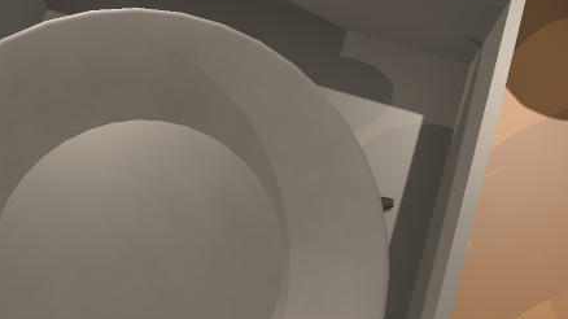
Input: How much distance separates the camera from the plate at x=118, y=247? Tell me briefly.
Output: I'd estimate 15.5 inches.
Input: Based on this photo, what's the distance between pixel x=254, y=279 and the plate at x=118, y=247? Tell me briefly.
Output: It's about 2.8 inches.
Input: What depth would a depth sensor at the camera report for pixel x=451, y=258? Tell me briefly.
Output: That's 14.9 inches.
Input: How far off is pixel x=276, y=162 from whoever took this picture? Tell me briefly.
Output: Roughly 16.6 inches.
Input: Pixel x=83, y=175 closer than 20 inches to the lens? (yes/no)
Output: Yes
Input: I need to know if pixel x=208, y=160 is closer than 7 inches to the camera. (yes/no)
Output: No
Input: please estimate depth for pixel x=5, y=139
Tell me briefly.
Output: Somewhere near 14.8 inches.
